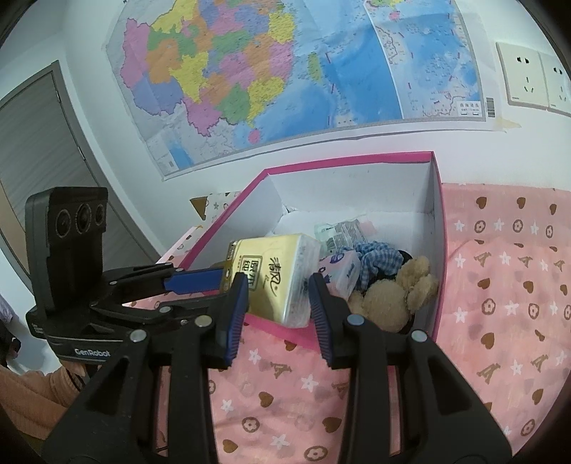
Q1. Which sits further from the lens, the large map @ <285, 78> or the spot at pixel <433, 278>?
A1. The large map @ <285, 78>, it's more distant.

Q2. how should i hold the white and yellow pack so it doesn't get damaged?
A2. grip it gently by its sides, since it's soft and squeezes easily.

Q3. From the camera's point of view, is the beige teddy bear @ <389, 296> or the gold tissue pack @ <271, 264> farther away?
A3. That's the beige teddy bear.

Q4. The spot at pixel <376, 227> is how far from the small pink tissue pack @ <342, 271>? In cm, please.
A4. Approximately 16.9 centimetres.

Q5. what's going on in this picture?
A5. a black gripper is holding a soft plastic pack by an open box of small items, on a pink patterned tablecloth with a colorful map on the wall behind.

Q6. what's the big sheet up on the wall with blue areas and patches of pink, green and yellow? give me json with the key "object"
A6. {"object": "map"}

